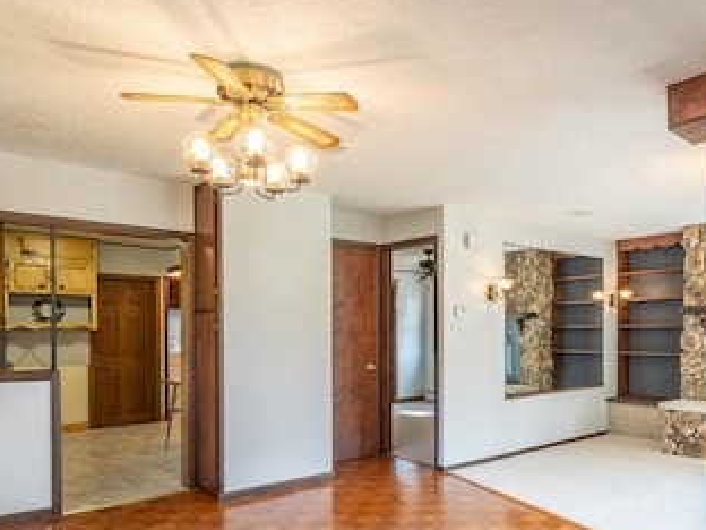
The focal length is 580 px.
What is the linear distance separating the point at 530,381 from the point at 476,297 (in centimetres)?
216

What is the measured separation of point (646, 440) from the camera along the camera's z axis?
6069 mm

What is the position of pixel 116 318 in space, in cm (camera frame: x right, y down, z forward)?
(-299, 77, 817)

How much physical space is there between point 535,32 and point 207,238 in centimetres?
314

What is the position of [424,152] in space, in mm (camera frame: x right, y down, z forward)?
(500, -703, 3851)

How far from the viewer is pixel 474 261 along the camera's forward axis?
5536 millimetres

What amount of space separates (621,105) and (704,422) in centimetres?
387

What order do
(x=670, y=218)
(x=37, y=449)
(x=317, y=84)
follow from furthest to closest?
(x=670, y=218) → (x=37, y=449) → (x=317, y=84)

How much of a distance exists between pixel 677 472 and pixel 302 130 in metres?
4.36

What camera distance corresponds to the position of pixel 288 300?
4842mm

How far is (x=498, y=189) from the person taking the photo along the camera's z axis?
4.71m

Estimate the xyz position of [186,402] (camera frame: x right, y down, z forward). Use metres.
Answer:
(-1.32, 1.16, 4.97)

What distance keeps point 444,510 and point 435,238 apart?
2.50 metres

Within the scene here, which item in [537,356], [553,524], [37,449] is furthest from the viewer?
[537,356]

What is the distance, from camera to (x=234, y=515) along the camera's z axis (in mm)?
4034

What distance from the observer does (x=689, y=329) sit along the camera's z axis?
232 inches

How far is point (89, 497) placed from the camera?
4.68 m

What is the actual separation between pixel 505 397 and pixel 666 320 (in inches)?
97.9

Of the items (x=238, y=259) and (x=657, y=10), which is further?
(x=238, y=259)

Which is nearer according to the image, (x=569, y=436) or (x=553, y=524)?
(x=553, y=524)

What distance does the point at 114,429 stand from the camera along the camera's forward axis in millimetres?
7798

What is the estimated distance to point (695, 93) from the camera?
2531mm

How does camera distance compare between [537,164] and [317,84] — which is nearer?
[317,84]
